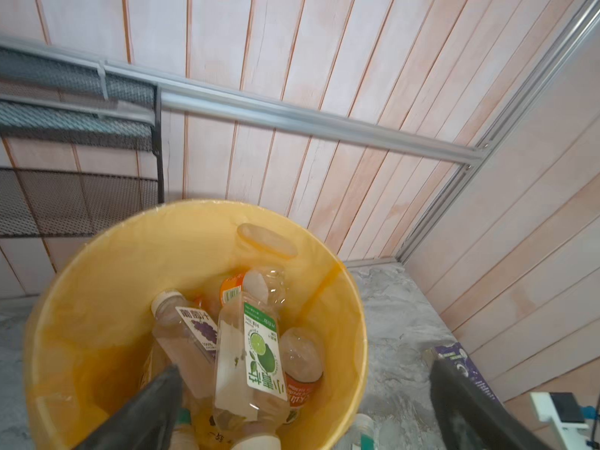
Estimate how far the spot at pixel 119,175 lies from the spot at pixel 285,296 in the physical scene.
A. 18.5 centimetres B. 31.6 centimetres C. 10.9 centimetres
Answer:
B
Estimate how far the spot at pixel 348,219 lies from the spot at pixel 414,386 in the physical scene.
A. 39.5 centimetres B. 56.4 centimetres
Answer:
A
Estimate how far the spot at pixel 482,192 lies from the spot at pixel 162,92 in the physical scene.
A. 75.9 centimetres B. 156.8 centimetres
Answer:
A
